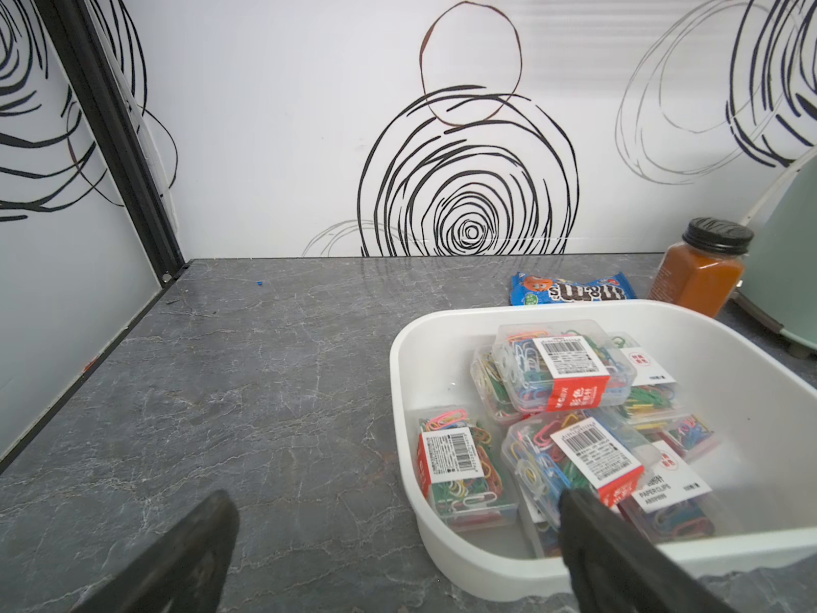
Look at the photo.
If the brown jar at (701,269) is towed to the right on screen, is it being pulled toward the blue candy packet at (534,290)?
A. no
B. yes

A

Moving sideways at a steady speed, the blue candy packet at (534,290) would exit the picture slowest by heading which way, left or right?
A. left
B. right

A

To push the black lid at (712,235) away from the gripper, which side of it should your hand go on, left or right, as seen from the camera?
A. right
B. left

B

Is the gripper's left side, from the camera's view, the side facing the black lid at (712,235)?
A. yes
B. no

B

